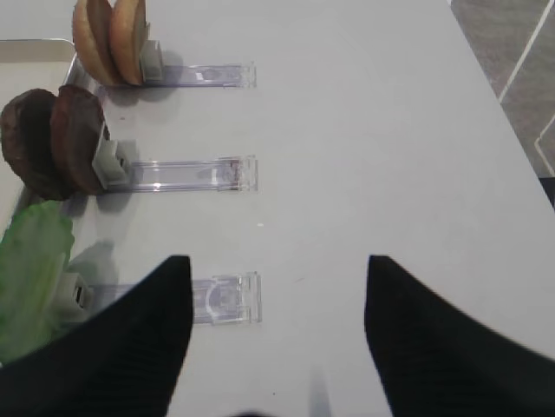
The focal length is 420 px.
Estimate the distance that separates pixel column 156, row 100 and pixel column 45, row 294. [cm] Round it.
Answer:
The distance is about 25cm.
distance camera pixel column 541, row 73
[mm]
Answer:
About 1768mm.
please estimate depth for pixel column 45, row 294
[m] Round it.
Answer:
About 0.25m from the camera.
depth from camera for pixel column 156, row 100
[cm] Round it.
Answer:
44cm.
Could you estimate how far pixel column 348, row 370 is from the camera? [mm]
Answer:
286mm, roughly.
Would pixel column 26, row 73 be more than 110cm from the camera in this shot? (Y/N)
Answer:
N.
